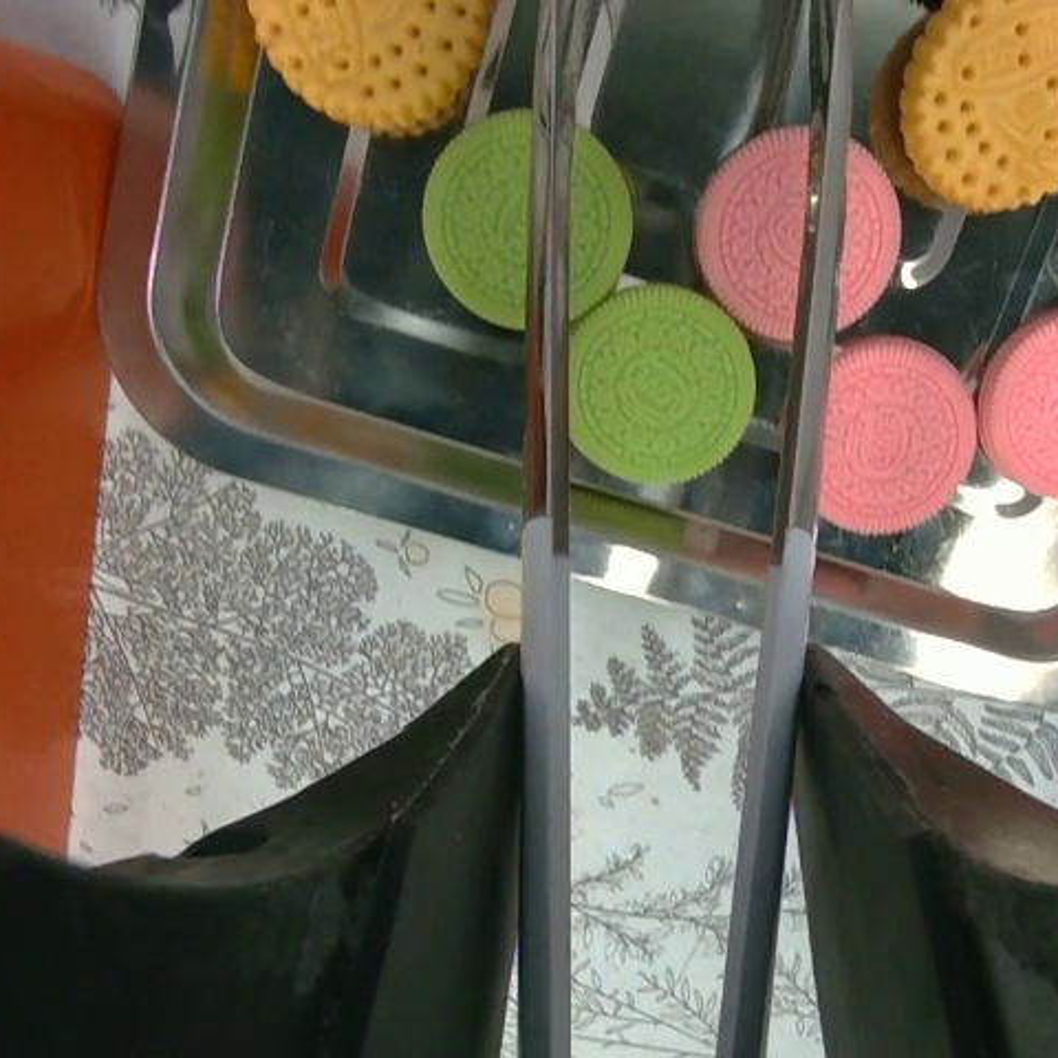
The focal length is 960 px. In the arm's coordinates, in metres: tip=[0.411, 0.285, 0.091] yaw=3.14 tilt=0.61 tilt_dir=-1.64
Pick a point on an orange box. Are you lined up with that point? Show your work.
Orange box: at (14, 120)
Spot straight below the gripper: (651, 526)
Error right in the picture ≈ -0.109 m
Error up in the picture ≈ 0.084 m
Picture right, in the arm's axes = (cos(yaw), sin(yaw)) = (cos(3.14), sin(3.14)) = (-1.000, 0.002)
Picture up, in the arm's axes = (-sin(yaw), cos(yaw)) = (-0.002, -1.000)
Move = error right × picture right + error up × picture up = -0.109 × (-1.000, 0.002) + 0.084 × (-0.002, -1.000) = (0.109, -0.084) m
Target = tip + move = (0.411, 0.285) + (0.109, -0.084) = (0.520, 0.201) m
Distance to move = √(0.109² + (-0.084)²) = 0.138 m
Lined up (within 0.02 m)? 0.138 ≥ 0.02, so no
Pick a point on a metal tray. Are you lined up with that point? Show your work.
Metal tray: at (305, 364)
Spot straight below the gripper: (651, 526)
Error right in the picture ≈ -0.079 m
Error up in the picture ≈ 0.039 m
Picture right, in the arm's axes = (cos(yaw), sin(yaw)) = (cos(3.14), sin(3.14)) = (-1.000, 0.002)
Picture up, in the arm's axes = (-sin(yaw), cos(yaw)) = (-0.002, -1.000)
Move = error right × picture right + error up × picture up = -0.079 × (-1.000, 0.002) + 0.039 × (-0.002, -1.000) = (0.079, -0.039) m
Target = tip + move = (0.411, 0.285) + (0.079, -0.039) = (0.490, 0.246) m
Distance to move = √(0.079² + (-0.039)²) = 0.088 m
Lined up (within 0.02 m)? 0.088 ≥ 0.02, so no
